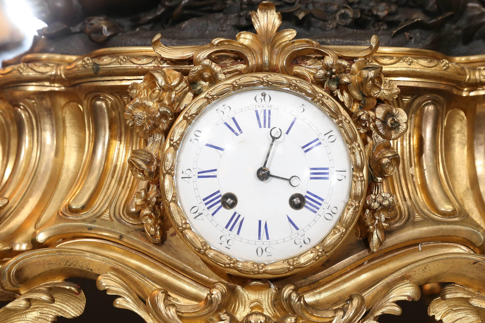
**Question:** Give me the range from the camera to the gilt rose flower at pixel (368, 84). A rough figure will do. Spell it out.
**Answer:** fifty centimetres

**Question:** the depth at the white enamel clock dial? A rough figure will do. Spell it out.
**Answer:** forty-nine centimetres

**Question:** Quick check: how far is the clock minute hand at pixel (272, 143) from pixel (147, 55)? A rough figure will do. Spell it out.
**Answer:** ten centimetres

